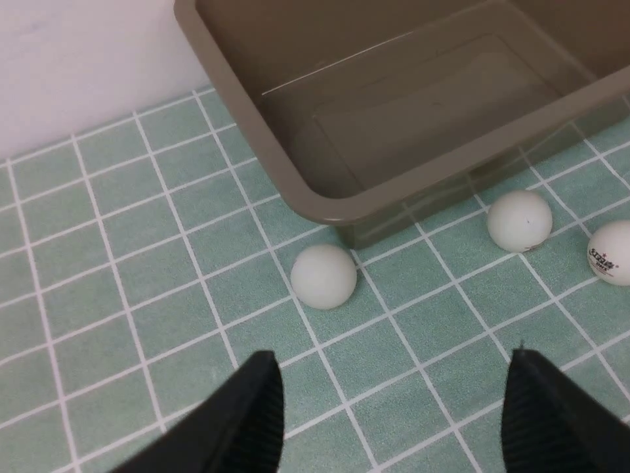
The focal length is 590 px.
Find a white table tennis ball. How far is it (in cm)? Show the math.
Location: (623, 250)
Edge pixels: (623, 220), (623, 285)
Apparent size = 285 - 220 = 65 px
Real size ≈ 3.9 cm
Depth = focal length * real size / apparent size = 590 * 3.9 / 65 = 35.4 cm
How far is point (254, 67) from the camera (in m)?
0.448
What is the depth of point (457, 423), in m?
0.326
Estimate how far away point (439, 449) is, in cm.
31.9
